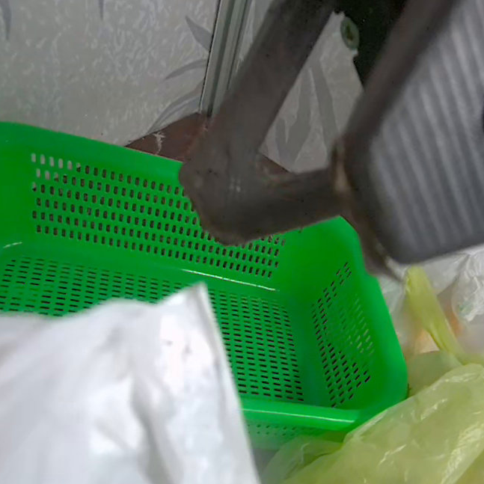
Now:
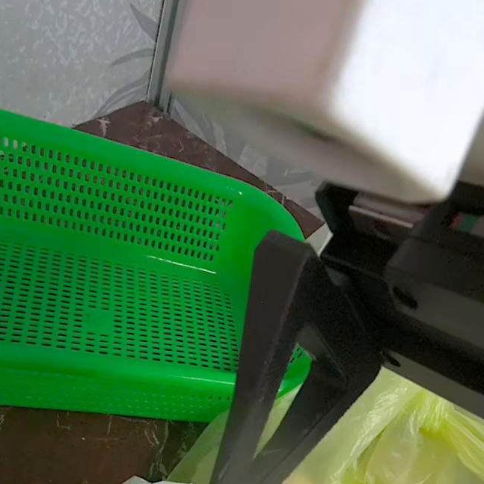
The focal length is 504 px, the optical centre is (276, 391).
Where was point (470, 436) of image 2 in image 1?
out of view
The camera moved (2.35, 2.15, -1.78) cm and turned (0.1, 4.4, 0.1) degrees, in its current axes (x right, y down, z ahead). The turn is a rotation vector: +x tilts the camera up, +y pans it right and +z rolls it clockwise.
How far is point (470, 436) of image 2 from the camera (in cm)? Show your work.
Same point in image 1: out of view, so can't triangulate
Estimated depth ≈ 37.5 cm
